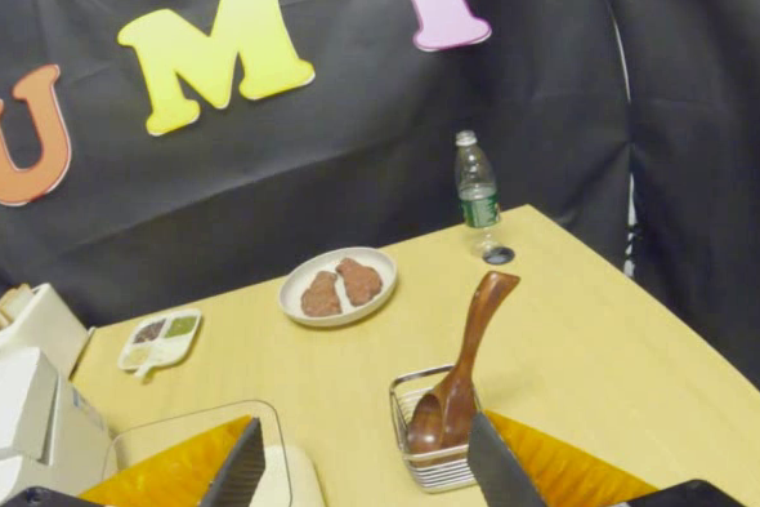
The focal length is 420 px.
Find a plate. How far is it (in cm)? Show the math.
Pixel: (365, 256)
Edge pixels: (280, 301), (395, 274)
Apparent size = √((395 − 280)² + (301 − 274)²) = 118 px
Physical size ≈ 20.1 cm
Distance = focal length × physical size ÷ apparent size = 420 × 20.1 ÷ 118 = 71.5 cm
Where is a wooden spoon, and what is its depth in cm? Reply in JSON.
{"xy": [439, 426], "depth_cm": 33.8}
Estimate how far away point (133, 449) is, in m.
0.45
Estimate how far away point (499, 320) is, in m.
0.53
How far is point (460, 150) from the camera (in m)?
0.61
